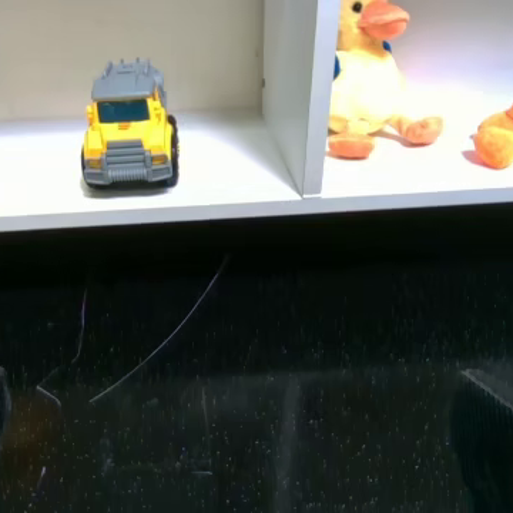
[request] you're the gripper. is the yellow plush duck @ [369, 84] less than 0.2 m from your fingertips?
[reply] no
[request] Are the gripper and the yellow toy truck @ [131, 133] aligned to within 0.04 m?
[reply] no
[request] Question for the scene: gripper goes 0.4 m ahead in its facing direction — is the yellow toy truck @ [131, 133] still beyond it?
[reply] no
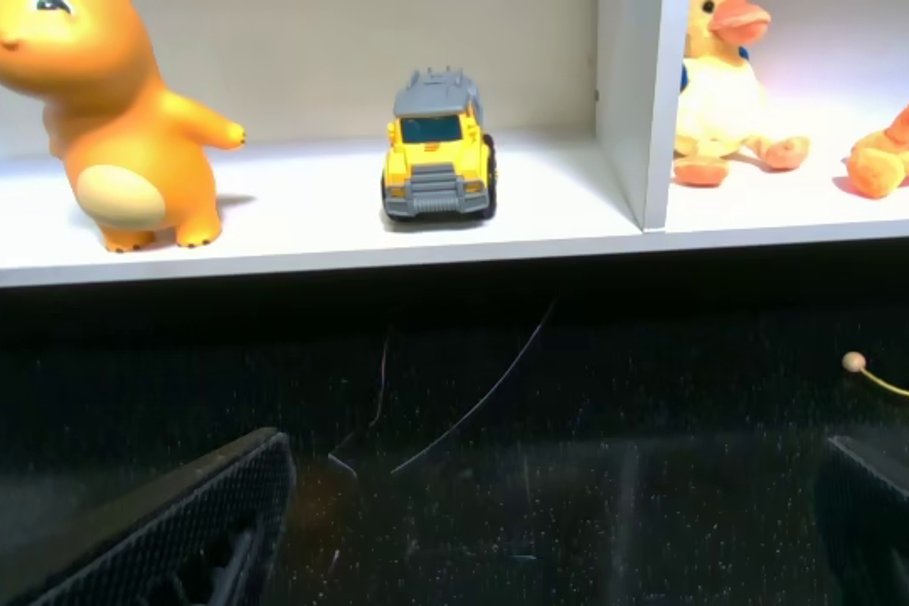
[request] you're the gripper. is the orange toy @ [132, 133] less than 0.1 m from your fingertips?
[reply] no
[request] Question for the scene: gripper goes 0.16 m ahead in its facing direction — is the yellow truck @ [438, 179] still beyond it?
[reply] yes
